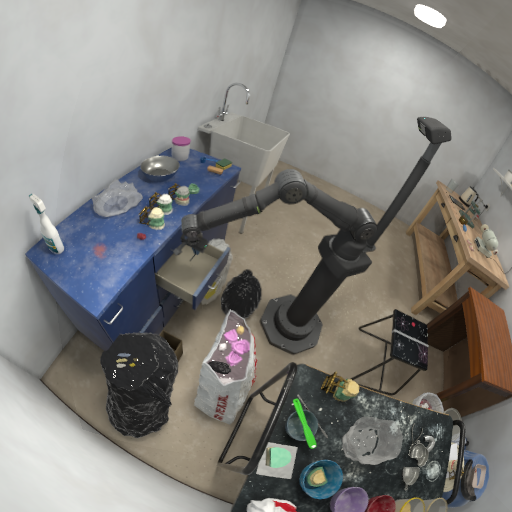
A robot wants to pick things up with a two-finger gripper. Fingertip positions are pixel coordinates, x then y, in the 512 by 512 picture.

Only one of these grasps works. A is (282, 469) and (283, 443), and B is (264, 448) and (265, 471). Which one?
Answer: A

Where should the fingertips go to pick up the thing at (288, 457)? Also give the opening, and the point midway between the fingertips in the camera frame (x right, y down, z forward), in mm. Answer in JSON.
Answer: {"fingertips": [[275, 442], [279, 469]], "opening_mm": 90, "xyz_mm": [62, 581, 585]}

